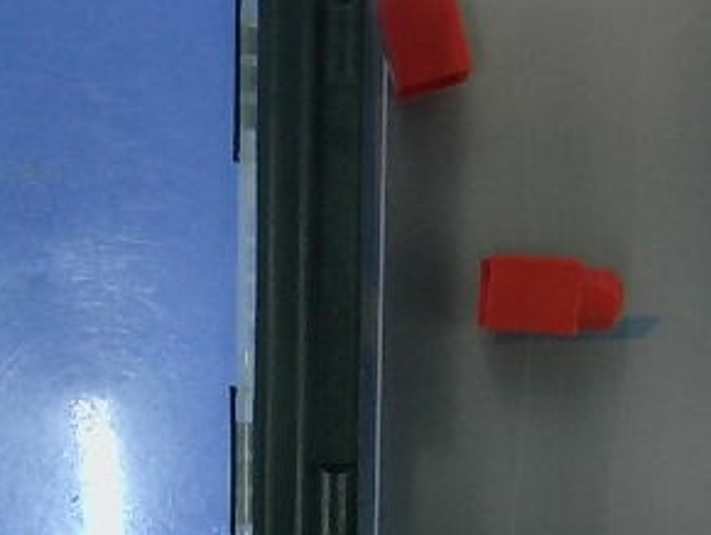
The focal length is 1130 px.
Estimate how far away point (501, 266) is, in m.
0.468
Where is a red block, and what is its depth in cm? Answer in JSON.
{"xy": [530, 295], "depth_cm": 46.6}
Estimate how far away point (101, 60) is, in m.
0.499
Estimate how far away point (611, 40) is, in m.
0.489
